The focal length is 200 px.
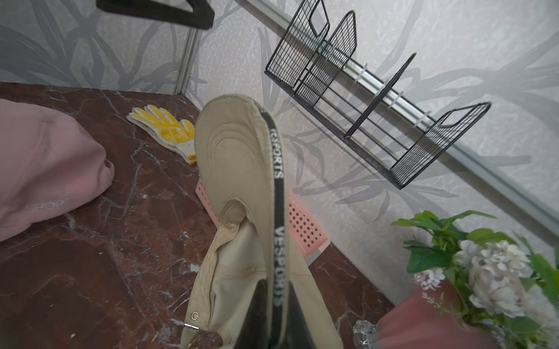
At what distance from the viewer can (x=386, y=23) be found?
46.1 centimetres

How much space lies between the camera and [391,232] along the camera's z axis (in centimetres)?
56.7

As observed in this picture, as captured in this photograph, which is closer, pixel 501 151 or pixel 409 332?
pixel 409 332

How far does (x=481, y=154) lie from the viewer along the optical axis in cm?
43.6

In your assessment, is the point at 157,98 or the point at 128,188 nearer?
the point at 128,188

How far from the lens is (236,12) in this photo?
62.5cm

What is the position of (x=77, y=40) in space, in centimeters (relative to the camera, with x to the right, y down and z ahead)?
(-50.7, -32.7, 50.8)

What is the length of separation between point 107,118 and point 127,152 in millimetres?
121

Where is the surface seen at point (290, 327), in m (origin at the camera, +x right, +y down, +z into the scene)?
(0.006, 0.046, 0.064)

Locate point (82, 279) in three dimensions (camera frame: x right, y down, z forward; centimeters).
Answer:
(-26.4, 13.4, 27.1)

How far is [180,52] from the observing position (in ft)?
2.38

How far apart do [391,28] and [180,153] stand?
0.59 metres

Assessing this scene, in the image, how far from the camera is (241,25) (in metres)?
0.63

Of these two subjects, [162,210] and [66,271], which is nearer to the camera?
[66,271]

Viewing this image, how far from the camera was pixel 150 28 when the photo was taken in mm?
608

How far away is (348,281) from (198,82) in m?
0.82

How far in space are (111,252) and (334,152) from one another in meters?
0.55

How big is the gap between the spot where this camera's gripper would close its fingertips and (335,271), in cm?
51.1

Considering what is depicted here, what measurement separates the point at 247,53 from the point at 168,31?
0.28m

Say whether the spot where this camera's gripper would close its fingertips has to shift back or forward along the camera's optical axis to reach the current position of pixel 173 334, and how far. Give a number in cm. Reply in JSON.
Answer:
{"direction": "forward", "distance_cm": 18.5}

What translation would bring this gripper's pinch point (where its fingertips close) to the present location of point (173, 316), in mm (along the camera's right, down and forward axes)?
(-149, 146, 198)

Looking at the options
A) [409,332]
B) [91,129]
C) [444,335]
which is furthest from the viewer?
[91,129]

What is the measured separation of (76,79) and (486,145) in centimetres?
104.7

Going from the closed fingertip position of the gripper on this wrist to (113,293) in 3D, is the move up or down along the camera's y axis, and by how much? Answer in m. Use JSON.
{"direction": "down", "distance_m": 0.105}

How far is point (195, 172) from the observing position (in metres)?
0.52

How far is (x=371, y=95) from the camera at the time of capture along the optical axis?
50.2 cm

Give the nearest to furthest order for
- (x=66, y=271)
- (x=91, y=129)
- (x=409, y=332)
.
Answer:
(x=66, y=271) → (x=409, y=332) → (x=91, y=129)
